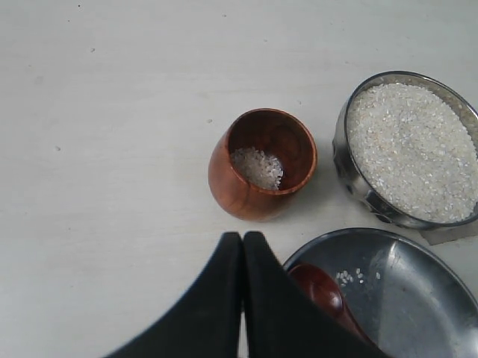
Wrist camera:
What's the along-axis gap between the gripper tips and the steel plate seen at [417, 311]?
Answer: 14.2 centimetres
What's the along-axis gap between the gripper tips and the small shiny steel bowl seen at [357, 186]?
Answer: 15.8 centimetres
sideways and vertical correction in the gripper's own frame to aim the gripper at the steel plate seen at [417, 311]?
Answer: right 14.5 centimetres and down 15.0 centimetres
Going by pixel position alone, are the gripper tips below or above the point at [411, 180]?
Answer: below
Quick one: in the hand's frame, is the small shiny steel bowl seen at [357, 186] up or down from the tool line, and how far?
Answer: down 4.5 centimetres
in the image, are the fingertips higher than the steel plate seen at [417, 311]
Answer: yes
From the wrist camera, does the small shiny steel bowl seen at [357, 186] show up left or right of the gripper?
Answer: right
